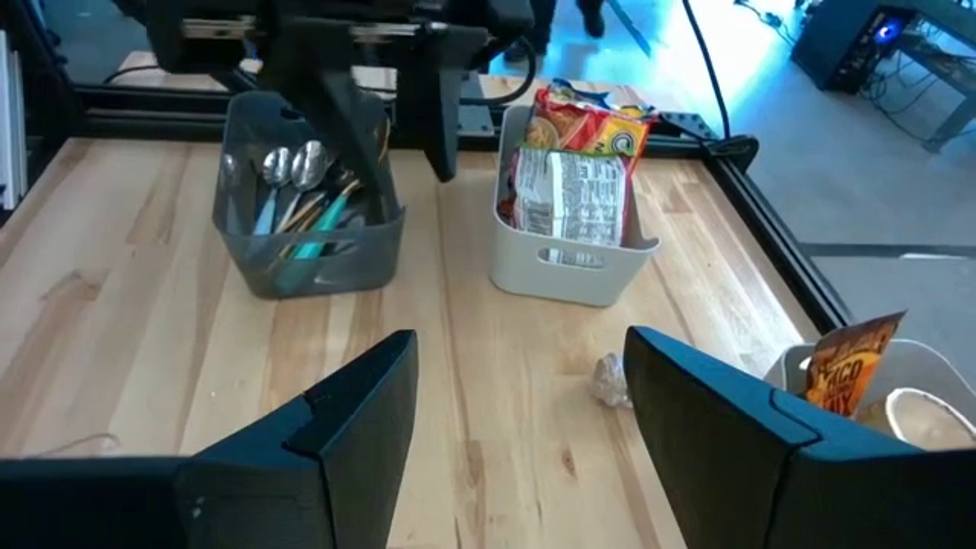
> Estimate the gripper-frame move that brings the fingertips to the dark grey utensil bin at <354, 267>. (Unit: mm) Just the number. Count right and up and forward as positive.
-115, -80, 275
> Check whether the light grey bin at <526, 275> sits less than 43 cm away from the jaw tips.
Yes.
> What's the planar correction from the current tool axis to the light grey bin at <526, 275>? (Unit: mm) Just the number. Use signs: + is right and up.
25, -96
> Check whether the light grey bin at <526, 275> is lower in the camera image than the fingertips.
No.
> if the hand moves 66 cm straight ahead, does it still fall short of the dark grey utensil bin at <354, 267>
No.
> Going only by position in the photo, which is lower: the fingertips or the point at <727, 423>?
The point at <727, 423>.
